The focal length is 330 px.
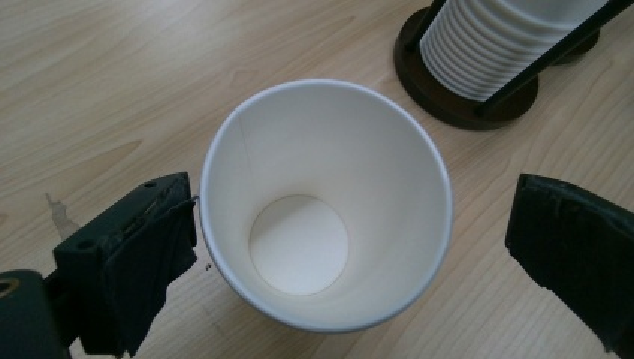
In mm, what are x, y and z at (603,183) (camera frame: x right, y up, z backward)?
(199, -2, -224)

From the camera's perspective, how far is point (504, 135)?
226 mm

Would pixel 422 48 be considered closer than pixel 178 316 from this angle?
No

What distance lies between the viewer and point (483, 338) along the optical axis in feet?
0.565

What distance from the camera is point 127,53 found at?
20.7 centimetres

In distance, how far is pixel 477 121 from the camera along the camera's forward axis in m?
0.214

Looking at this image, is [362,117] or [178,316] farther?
[178,316]

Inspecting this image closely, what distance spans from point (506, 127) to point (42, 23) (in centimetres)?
31.7

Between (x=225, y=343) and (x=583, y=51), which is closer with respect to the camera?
(x=225, y=343)

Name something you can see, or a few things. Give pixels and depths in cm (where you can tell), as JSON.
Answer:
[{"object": "dark two-well holder", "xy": [440, 96], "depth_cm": 21.6}, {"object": "single white paper cup", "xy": [322, 202]}]

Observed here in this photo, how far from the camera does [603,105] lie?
0.828ft

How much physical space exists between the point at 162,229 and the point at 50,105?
0.566 ft

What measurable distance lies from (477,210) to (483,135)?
5.7cm

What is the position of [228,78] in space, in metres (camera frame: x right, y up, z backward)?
(-0.058, 0.066, -0.210)

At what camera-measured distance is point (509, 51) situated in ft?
0.582

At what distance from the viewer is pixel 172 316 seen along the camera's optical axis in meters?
0.155

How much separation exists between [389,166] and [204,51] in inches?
6.33

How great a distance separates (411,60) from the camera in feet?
0.734
